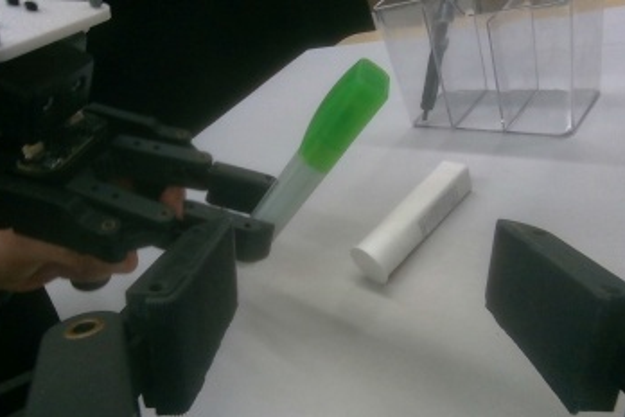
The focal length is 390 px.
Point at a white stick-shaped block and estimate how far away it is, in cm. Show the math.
Location: (413, 220)
Edges: (362, 273), (468, 167)
Apparent size = sqrt((468 - 362)^2 + (273 - 167)^2) = 150 px
Real size: about 9.2 cm
Distance from the camera = focal length * real size / apparent size = 390 * 9.2 / 150 = 23.9 cm
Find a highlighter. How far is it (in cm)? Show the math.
Location: (333, 126)
Edges: (305, 131), (339, 158)
Apparent size = sqrt((339 - 305)^2 + (158 - 131)^2) = 43 px
Real size: about 1.6 cm
Distance from the camera = focal length * real size / apparent size = 390 * 1.6 / 43 = 14.5 cm
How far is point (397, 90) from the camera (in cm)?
40.2
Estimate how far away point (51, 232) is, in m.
0.163
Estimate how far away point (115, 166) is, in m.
0.200
